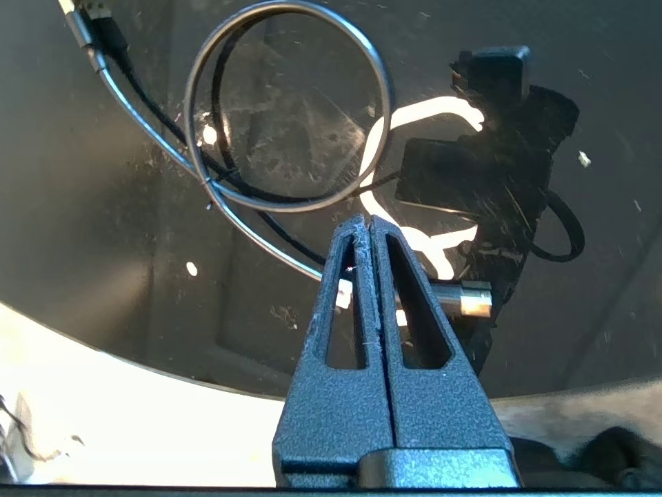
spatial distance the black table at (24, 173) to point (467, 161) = 254mm
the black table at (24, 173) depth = 268mm
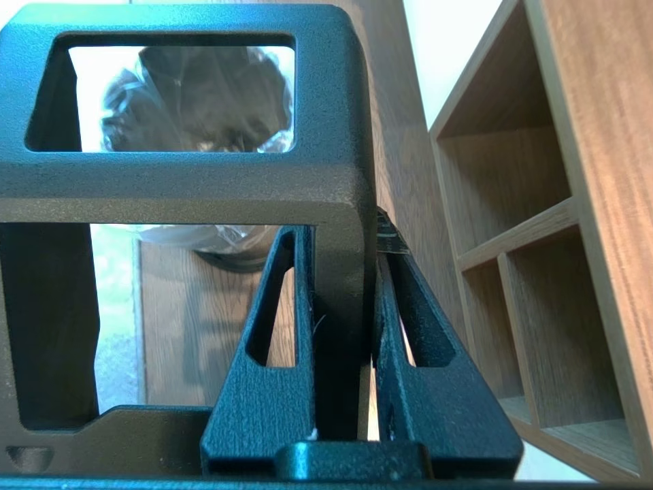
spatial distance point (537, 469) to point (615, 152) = 293mm
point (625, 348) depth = 287mm
